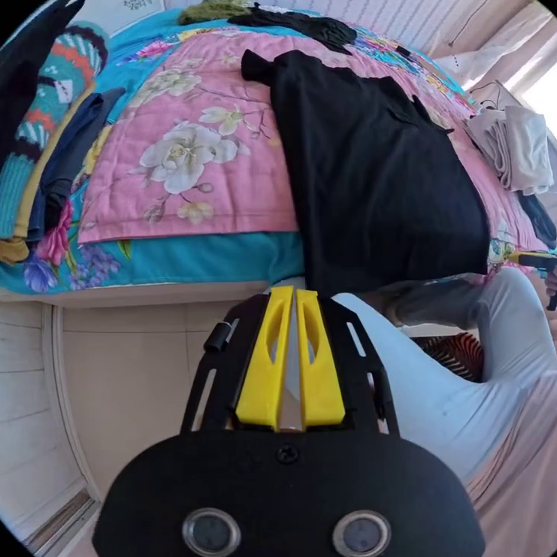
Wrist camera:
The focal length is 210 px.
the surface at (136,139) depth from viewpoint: 26.6 centimetres.
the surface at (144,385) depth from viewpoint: 72.1 centimetres.
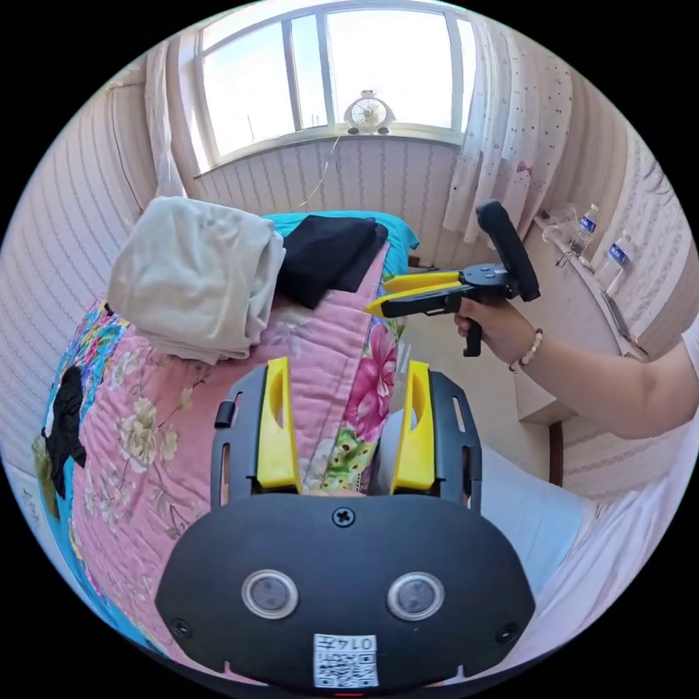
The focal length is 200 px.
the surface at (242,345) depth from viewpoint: 35.4 centimetres.
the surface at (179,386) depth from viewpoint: 38.6 centimetres.
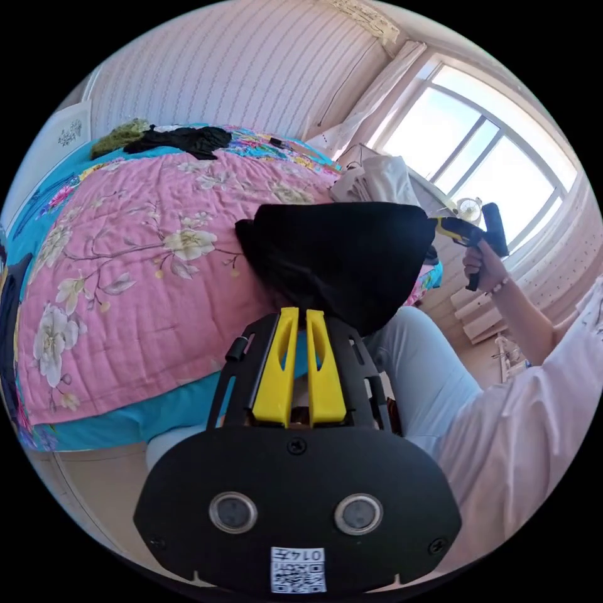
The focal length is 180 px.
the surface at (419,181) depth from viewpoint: 144.0 centimetres.
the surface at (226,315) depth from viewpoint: 27.7 centimetres.
